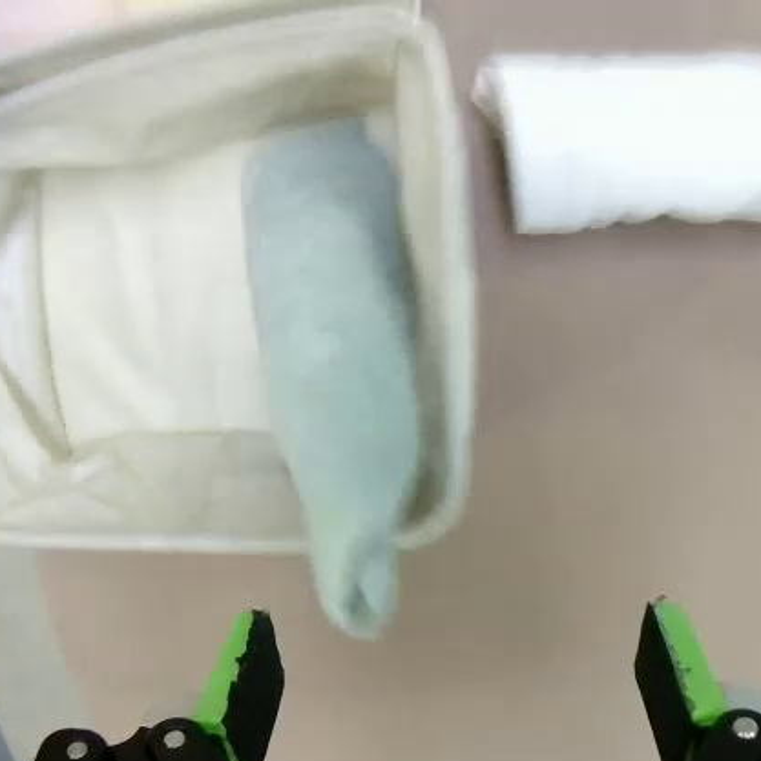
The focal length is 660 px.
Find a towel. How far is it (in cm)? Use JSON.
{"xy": [325, 241], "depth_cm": 26.8}
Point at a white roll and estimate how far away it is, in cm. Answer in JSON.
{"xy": [621, 137], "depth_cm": 28.6}
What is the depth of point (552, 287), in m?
0.378
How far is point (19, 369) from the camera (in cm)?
35.8
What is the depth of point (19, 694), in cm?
149.8
